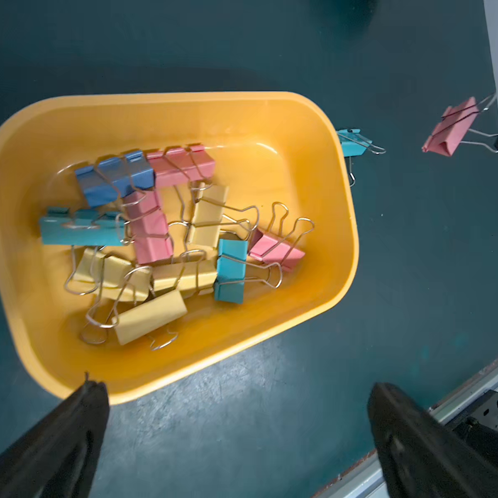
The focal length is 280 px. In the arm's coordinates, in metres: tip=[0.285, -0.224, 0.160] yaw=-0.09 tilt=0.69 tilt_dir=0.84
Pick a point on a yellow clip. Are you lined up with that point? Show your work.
Yellow clip: pixel (150, 315)
Where the gripper would land if lowered straight down: (167, 326)
Error right in the picture ≈ -0.012 m
Error up in the picture ≈ 0.008 m
Picture right, in the arm's axes = (cos(yaw), sin(yaw)) = (cos(-0.09), sin(-0.09)) = (0.996, -0.090)
Picture up, in the arm's axes = (-sin(yaw), cos(yaw)) = (0.090, 0.996)
Move = error right × picture right + error up × picture up = -0.012 × (0.996, -0.090) + 0.008 × (0.090, 0.996) = (-0.011, 0.009) m
Goal = tip + move = (0.285, -0.224) + (-0.011, 0.009) = (0.274, -0.215) m
Length of the move = √((-0.011)² + 0.009²) = 0.014 m
Lined up (within 0.02 m)? 0.014 < 0.02, so yes
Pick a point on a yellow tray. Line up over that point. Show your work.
Yellow tray: pixel (266, 133)
Where the gripper would land if lowered straight down: (167, 326)
Error right in the picture ≈ 0.091 m
Error up in the picture ≈ 0.154 m
Picture right, in the arm's axes = (cos(yaw), sin(yaw)) = (cos(-0.09), sin(-0.09)) = (0.996, -0.090)
Picture up, in the arm's axes = (-sin(yaw), cos(yaw)) = (0.090, 0.996)
Move = error right × picture right + error up × picture up = 0.091 × (0.996, -0.090) + 0.154 × (0.090, 0.996) = (0.104, 0.145) m
Goal = tip + move = (0.285, -0.224) + (0.104, 0.145) = (0.389, -0.079) m
Length of the move = √(0.104² + 0.145²) = 0.178 m
Lined up to begin with (within 0.02 m)? 0.178 ≥ 0.02, so no
